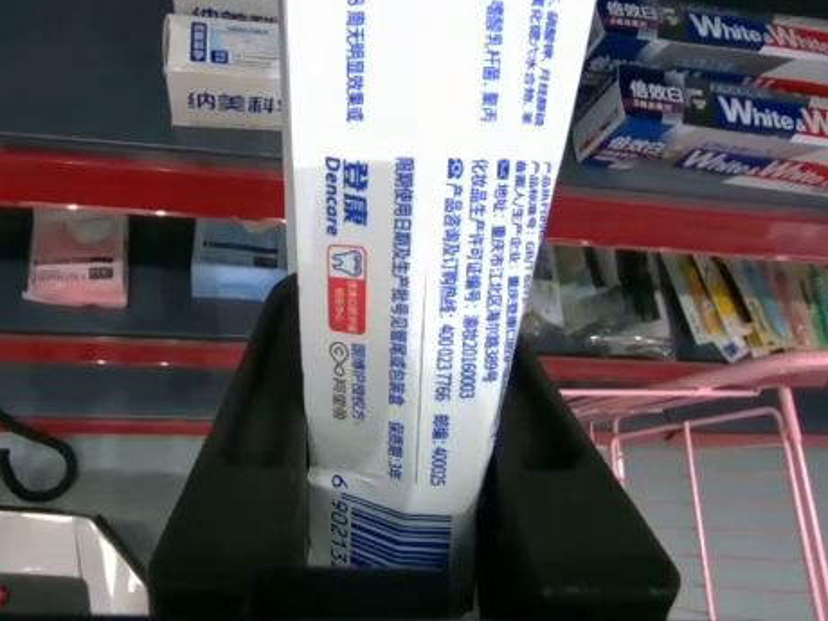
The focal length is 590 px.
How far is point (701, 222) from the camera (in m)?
0.406
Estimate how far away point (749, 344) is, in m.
0.832
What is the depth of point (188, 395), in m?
1.113
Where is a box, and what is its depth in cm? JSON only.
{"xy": [753, 137], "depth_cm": 35.5}
